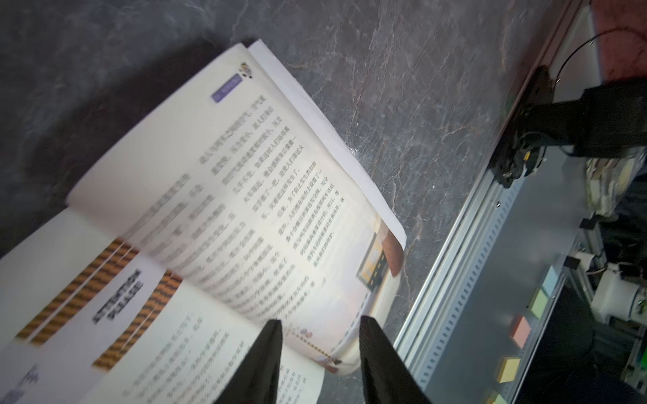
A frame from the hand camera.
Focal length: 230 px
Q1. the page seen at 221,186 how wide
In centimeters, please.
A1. 13.8 centimeters

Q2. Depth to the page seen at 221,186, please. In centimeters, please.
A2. 14.4 centimeters

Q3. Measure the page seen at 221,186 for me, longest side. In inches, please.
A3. 9.1 inches

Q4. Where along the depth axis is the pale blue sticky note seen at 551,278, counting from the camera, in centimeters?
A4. 55.0 centimeters

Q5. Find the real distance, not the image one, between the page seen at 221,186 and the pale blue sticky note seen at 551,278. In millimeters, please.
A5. 768 millimeters

